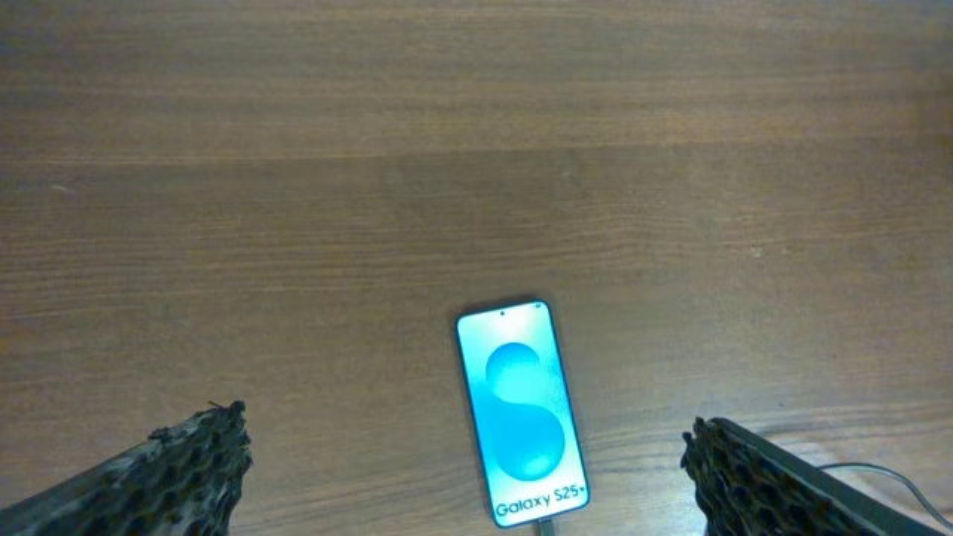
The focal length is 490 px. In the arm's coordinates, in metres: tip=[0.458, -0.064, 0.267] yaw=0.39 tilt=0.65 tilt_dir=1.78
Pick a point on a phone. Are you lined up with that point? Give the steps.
Phone: at (524, 423)
Spot straight below the gripper: (423, 379)
Gap right in the picture: about 0.076 m
Gap up in the picture: about -0.031 m
Picture right, in the arm's axes = (cos(yaw), sin(yaw)) = (cos(0.39), sin(0.39)) = (0.925, 0.380)
Picture up, in the arm's axes = (-sin(yaw), cos(yaw)) = (-0.380, 0.925)
Move = gap right * picture right + gap up * picture up = 0.076 * (0.925, 0.380) + (-0.031) * (-0.380, 0.925) = (0.082, 0.000) m
Goal = tip + move = (0.458, -0.064) + (0.082, 0.000) = (0.540, -0.064) m
Distance to move = sqrt(0.082^2 + 0.000^2) = 0.082 m
Lined up (within 0.02 m)? 0.082 >= 0.02, so no
